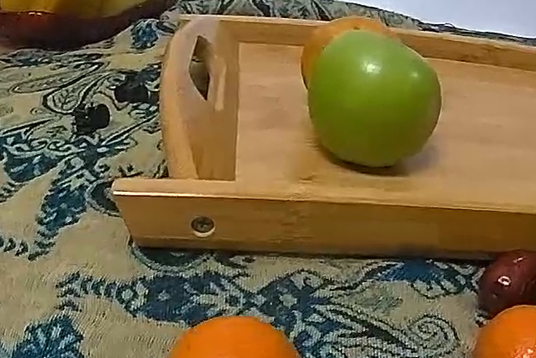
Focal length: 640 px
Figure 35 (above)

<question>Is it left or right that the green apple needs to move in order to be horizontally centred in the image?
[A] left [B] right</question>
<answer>[A] left</answer>
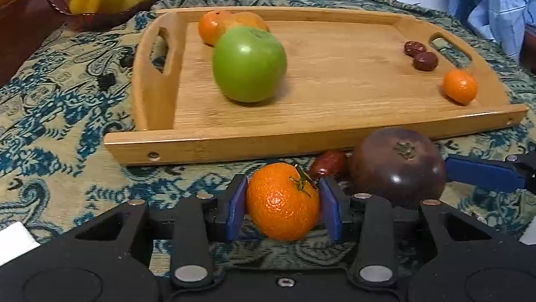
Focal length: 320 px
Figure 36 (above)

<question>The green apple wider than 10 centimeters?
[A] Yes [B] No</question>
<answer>[B] No</answer>
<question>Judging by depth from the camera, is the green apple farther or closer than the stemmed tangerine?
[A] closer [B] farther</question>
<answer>[B] farther</answer>
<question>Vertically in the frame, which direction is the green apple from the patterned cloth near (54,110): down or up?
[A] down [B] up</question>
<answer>[B] up</answer>
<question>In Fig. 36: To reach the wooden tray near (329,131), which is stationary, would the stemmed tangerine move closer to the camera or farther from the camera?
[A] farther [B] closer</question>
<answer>[A] farther</answer>
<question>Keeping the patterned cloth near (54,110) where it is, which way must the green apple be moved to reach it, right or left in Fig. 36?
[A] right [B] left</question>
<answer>[B] left</answer>
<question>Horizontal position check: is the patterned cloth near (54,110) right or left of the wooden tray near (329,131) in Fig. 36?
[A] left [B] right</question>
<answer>[A] left</answer>
